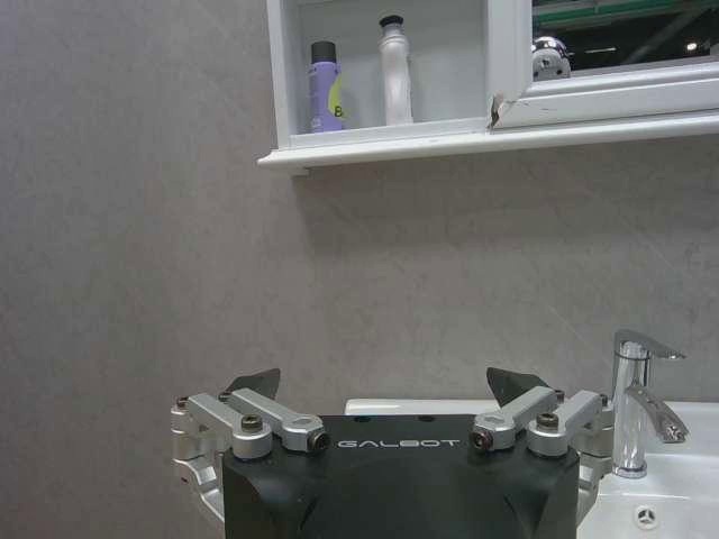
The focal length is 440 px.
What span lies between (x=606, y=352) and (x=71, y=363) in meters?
0.922

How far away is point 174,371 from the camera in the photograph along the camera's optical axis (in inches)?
30.76

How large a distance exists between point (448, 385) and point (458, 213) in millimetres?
266

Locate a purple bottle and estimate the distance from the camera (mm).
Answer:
(324, 89), 590 mm

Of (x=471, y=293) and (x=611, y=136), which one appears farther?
(x=471, y=293)

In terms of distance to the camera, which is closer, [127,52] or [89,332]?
[127,52]

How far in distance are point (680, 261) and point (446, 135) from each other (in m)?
0.374

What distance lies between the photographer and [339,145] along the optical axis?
577mm

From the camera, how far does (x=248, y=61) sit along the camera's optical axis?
2.263 ft

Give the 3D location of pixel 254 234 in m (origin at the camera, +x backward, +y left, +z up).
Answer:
(-0.717, 0.175, 0.067)

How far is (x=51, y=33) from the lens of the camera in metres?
0.732

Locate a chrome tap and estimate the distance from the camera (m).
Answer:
[635, 417], 0.559 m

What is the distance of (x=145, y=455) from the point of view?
821 mm

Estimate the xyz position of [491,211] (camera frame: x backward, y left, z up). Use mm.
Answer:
(-639, -188, 92)

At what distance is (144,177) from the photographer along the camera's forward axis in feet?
2.436

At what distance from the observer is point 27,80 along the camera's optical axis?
0.751 metres

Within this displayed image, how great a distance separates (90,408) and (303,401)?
0.428 m

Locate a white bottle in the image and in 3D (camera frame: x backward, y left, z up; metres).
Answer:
(393,70), at (-0.588, -0.042, 0.275)

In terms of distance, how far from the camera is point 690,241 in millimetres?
599

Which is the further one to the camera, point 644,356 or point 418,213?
point 418,213
